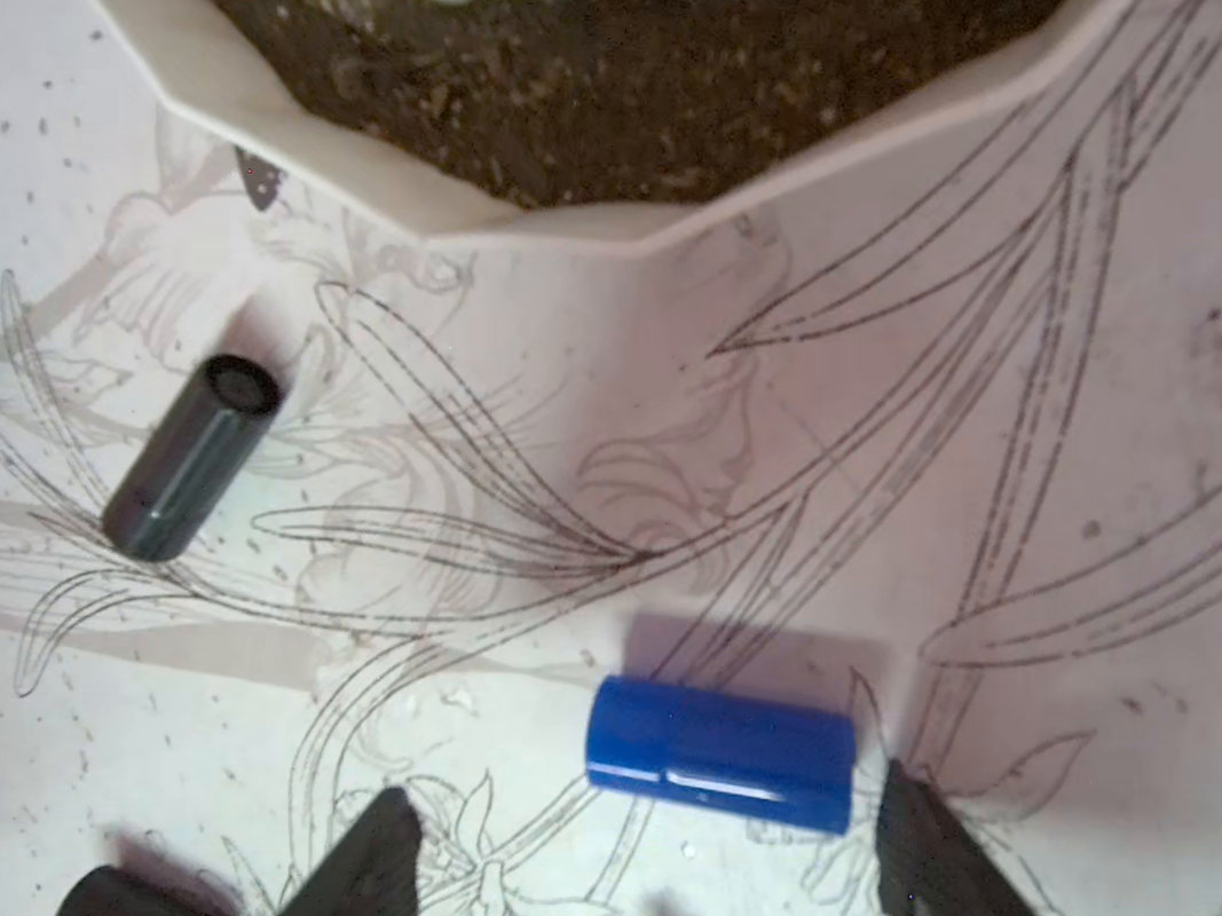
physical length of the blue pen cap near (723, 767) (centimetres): 3.5
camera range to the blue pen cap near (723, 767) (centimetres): 9.9
